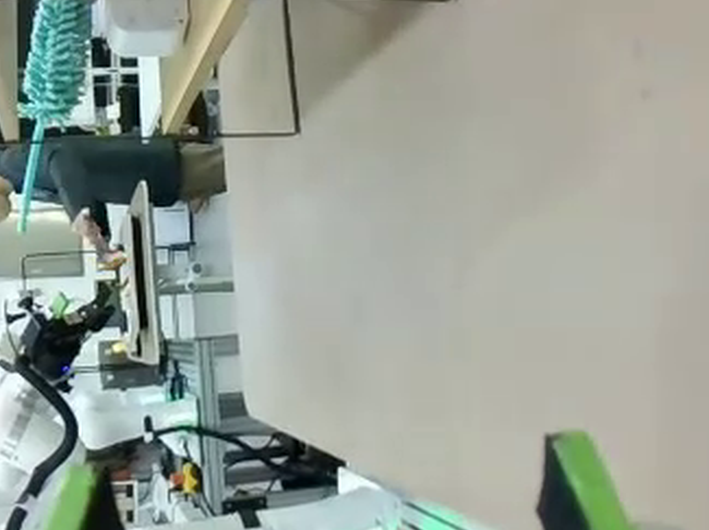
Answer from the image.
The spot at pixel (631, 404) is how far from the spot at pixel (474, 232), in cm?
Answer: around 19.6 centimeters
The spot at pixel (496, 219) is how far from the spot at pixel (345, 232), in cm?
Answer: around 28.5 centimeters
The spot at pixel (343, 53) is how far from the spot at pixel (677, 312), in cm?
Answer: around 48.5 centimeters
